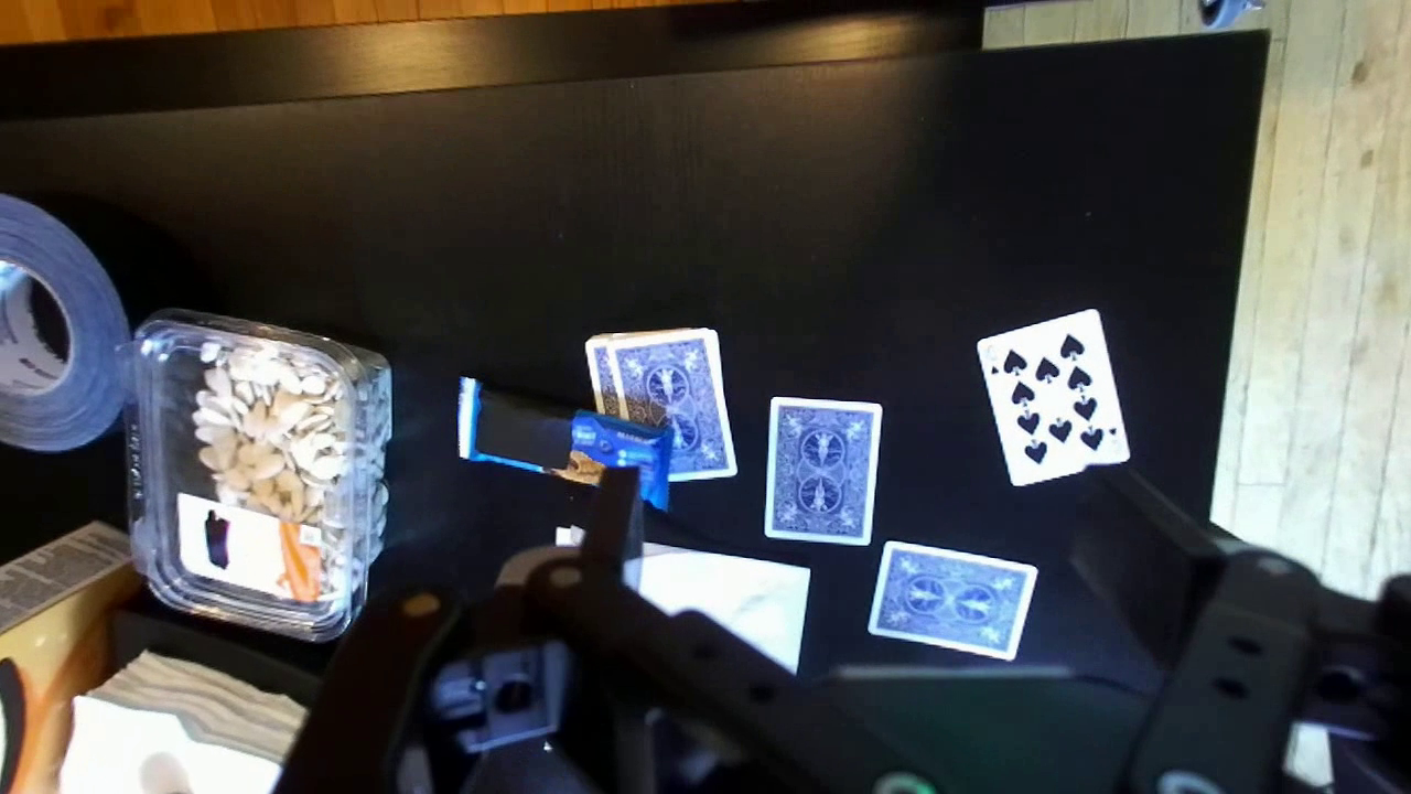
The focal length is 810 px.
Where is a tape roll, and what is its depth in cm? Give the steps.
Location: (82, 331)
Endpoints: (66, 226), (66, 451)
Apparent size = 451 - 226 = 225 px
Real size: about 14.1 cm
Depth = focal length * real size / apparent size = 810 * 14.1 / 225 = 50.8 cm
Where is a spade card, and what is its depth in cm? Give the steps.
Location: (1054, 397)
Endpoints: (1036, 324), (1073, 473)
Apparent size = sqrt((1073 - 1036)^2 + (473 - 324)^2) = 154 px
Real size: about 8.8 cm
Depth = focal length * real size / apparent size = 810 * 8.8 / 154 = 46.3 cm
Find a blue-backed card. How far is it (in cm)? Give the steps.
Location: (824, 472)
Endpoints: (817, 542), (826, 401)
Apparent size = sqrt((826 - 817)^2 + (542 - 401)^2) = 141 px
Real size: about 8.8 cm
Depth = focal length * real size / apparent size = 810 * 8.8 / 141 = 50.6 cm
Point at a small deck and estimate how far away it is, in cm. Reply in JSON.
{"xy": [696, 374], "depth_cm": 47.1}
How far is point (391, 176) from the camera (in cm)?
47.8
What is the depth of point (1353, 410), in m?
1.097
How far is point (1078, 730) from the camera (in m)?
0.088
